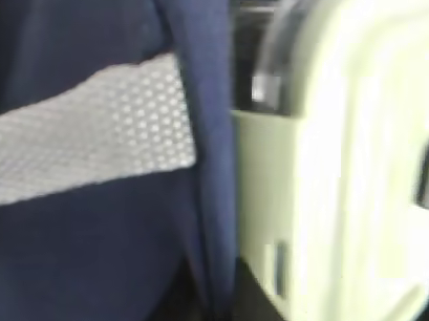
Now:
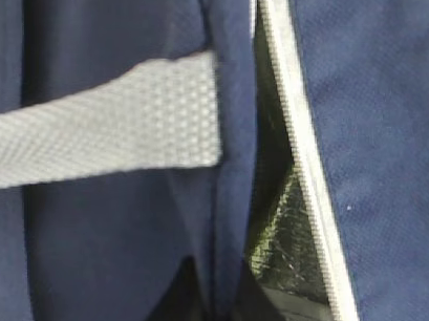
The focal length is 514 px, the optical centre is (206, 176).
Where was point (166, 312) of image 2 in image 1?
on the gripper
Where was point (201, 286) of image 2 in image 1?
on the gripper
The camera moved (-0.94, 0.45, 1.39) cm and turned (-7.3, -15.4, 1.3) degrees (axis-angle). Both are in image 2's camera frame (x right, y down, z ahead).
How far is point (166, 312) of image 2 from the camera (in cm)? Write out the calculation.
In image 1: it moves with the camera, so can't triangulate
Depth by eye ≈ 9.1 cm
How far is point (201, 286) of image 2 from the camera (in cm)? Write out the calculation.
In image 1: it moves with the camera, so can't triangulate
Depth by eye ≈ 10.1 cm
